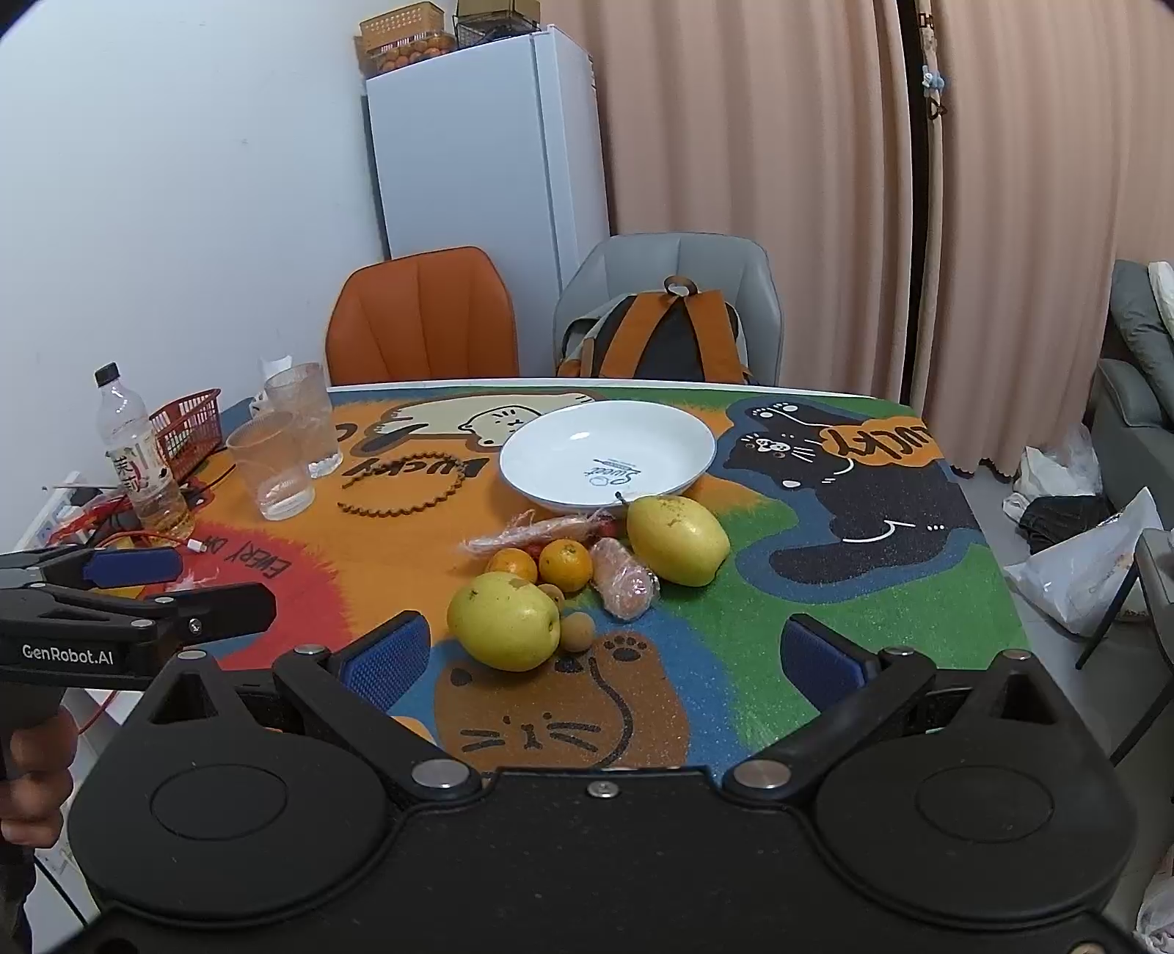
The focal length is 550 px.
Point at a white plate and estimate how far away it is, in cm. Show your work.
Position in the image: (577, 455)
Endpoints: (504, 477), (709, 430)
Span in the image = √((709 - 504)² + (477 - 430)²) = 210 px
Physical span ≈ 20.5 cm
Depth = focal length · physical span / span in the image = 550 · 20.5 / 210 = 53.7 cm
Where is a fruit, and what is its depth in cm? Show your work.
Position in the image: (503, 621)
Endpoints: (468, 584), (544, 660)
Span in the image = √((544 - 468)² + (660 - 584)²) = 107 px
Physical span ≈ 6.8 cm
Depth = focal length · physical span / span in the image = 550 · 6.8 / 107 = 35.0 cm
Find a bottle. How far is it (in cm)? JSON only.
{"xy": [161, 501], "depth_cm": 47.6}
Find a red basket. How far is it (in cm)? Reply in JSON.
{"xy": [185, 425], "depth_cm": 62.9}
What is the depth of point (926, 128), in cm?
118.7
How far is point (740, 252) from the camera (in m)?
1.00
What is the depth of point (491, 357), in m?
1.29
